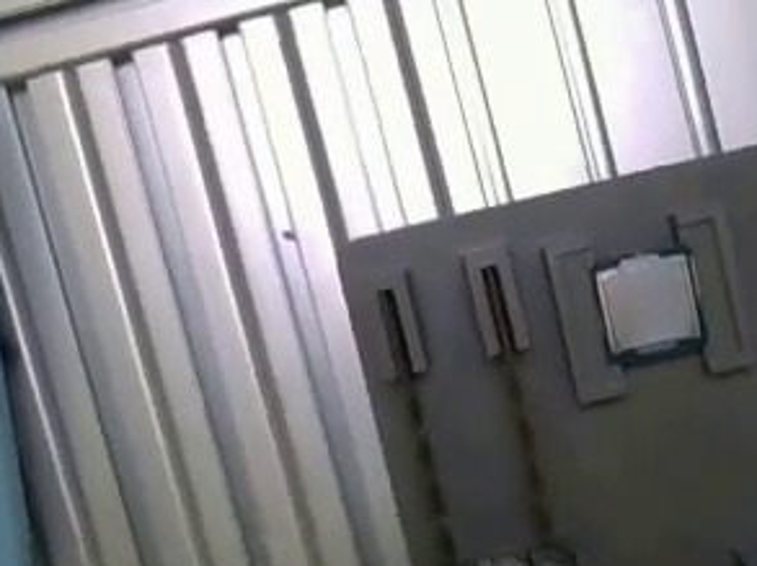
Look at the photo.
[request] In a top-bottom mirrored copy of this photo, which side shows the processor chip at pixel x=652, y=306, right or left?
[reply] Right.
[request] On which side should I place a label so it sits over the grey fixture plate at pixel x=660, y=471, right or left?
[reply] Right.
